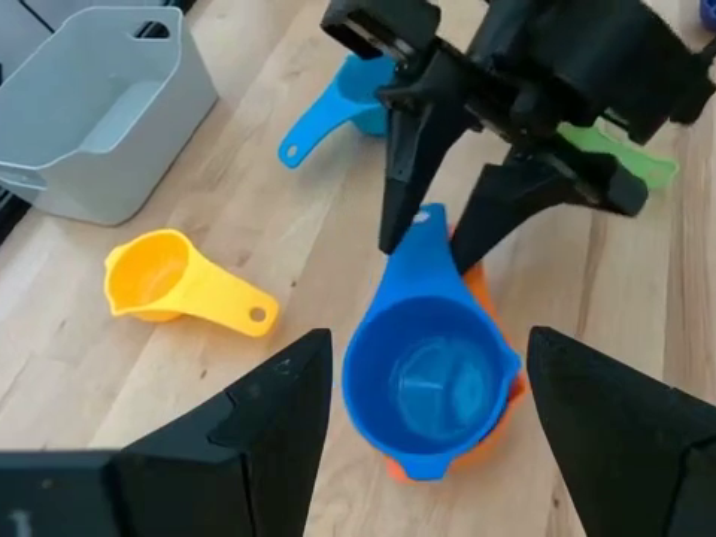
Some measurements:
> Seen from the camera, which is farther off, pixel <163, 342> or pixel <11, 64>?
The more distant is pixel <11, 64>.
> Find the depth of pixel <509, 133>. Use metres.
Roughly 0.234 metres.
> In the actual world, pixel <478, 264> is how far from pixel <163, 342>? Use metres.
Looks like 0.226 metres.
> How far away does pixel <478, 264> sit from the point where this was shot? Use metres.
Somewhere near 0.261 metres.
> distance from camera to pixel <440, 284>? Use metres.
0.240 metres, roughly.
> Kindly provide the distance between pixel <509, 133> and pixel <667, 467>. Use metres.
Estimated: 0.201 metres.
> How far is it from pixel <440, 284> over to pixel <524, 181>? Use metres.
About 0.065 metres, straight-line.
